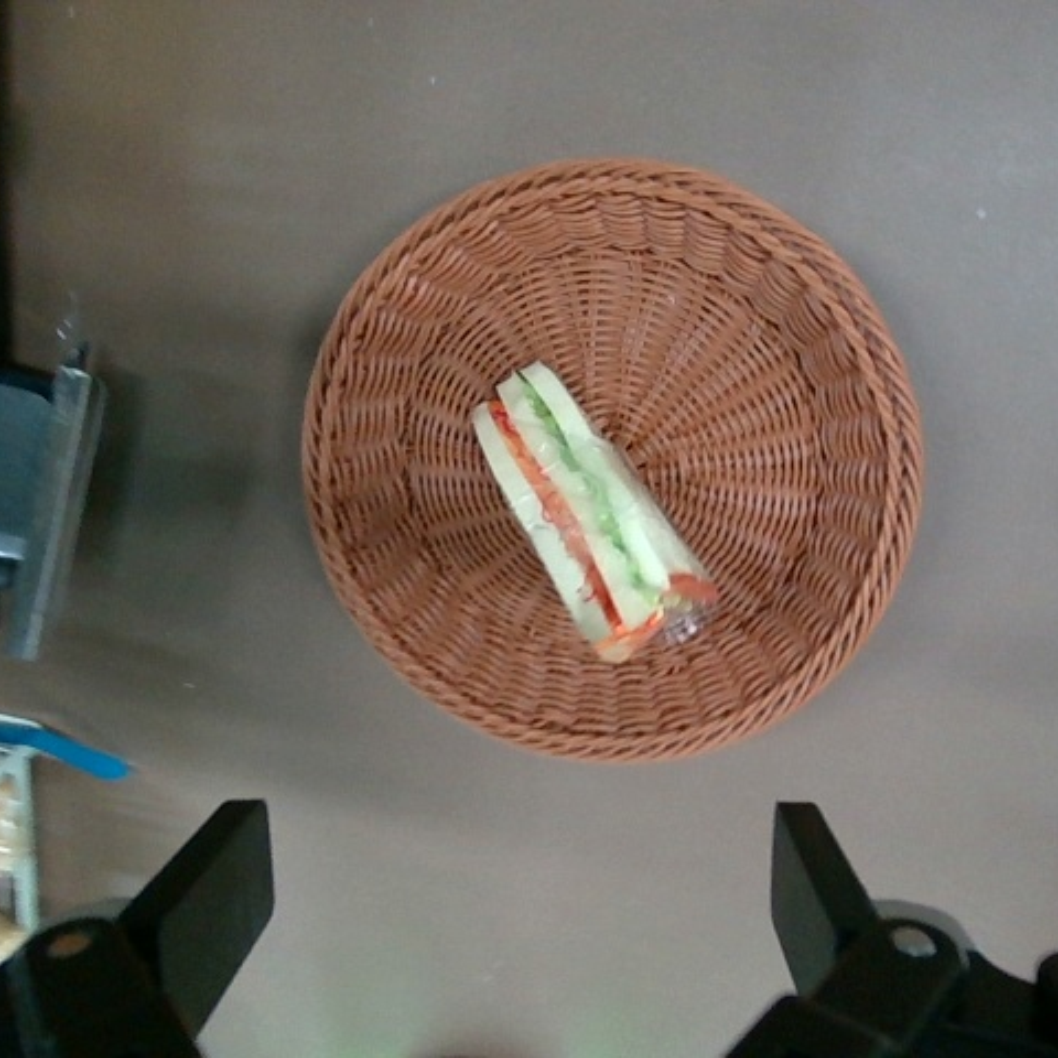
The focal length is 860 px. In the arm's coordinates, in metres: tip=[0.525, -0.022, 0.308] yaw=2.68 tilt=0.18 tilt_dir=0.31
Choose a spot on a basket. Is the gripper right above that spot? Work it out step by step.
Basket: at (807, 395)
Spot straight below the gripper: (623, 524)
Error right in the picture: about 0.083 m
Error up in the picture: about 0.044 m
Picture right, in the arm's axes = (cos(yaw), sin(yaw)) = (cos(2.68), sin(2.68)) = (-0.895, 0.445)
Picture up, in the arm's axes = (-sin(yaw), cos(yaw)) = (-0.445, -0.895)
Move = error right * picture right + error up * picture up = 0.083 * (-0.895, 0.445) + 0.044 * (-0.445, -0.895) = (-0.094, -0.002) m
Goal = tip + move = (0.525, -0.022) + (-0.094, -0.002) = (0.431, -0.024) m
Distance to move = sqrt((-0.094)^2 + (-0.002)^2) = 0.094 m
Lined up (within 0.02 m)? 0.094 >= 0.02, so no
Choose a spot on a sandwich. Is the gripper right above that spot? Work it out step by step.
Sandwich: at (587, 538)
Spot straight below the gripper: (623, 524)
Error right in the picture: about -0.015 m
Error up in the picture: about -0.005 m
Picture right, in the arm's axes = (cos(yaw), sin(yaw)) = (cos(2.68), sin(2.68)) = (-0.895, 0.445)
Picture up, in the arm's axes = (-sin(yaw), cos(yaw)) = (-0.445, -0.895)
Move = error right * picture right + error up * picture up = -0.015 * (-0.895, 0.445) + (-0.005) * (-0.445, -0.895) = (0.016, -0.002) m
Goal = tip + move = (0.525, -0.022) + (0.016, -0.002) = (0.541, -0.024) m
Distance to move = sqrt(0.016^2 + (-0.002)^2) = 0.016 m
Lined up (within 0.02 m)? 0.016 < 0.02, so yes
